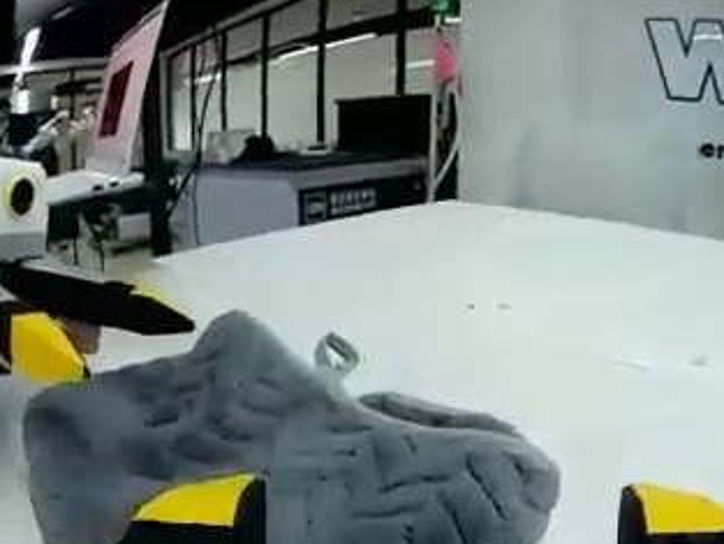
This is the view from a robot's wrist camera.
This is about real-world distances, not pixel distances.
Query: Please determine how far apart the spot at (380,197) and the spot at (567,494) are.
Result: The distance separating the spot at (380,197) and the spot at (567,494) is roughly 2.50 m.
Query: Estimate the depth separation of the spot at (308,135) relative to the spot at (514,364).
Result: Relative to the spot at (514,364), the spot at (308,135) is further back by 4.44 m.
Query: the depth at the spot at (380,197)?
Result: From the lens, the spot at (380,197) is about 2.66 m away.
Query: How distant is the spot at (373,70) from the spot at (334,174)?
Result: The direct distance between the spot at (334,174) and the spot at (373,70) works out to 2.13 m.
